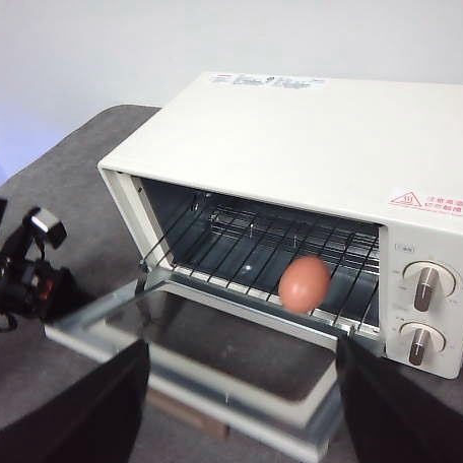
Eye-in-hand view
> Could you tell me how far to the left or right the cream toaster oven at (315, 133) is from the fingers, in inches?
With respect to the gripper tips, the lateral displacement of the cream toaster oven at (315, 133) is 3 in to the right.
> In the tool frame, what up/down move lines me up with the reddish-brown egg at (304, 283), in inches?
For the arm to point straight at the reddish-brown egg at (304, 283), its up/down shift in the tool frame is 5 in down.
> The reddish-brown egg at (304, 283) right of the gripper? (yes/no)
yes
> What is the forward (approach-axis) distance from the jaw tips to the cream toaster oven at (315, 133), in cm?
Only counting the approach direction, the cream toaster oven at (315, 133) is forward of the fingertip plane by 33 cm.
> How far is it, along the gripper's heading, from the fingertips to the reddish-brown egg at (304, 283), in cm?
The forward distance from the fingertips along the approach axis to the reddish-brown egg at (304, 283) is 28 cm.
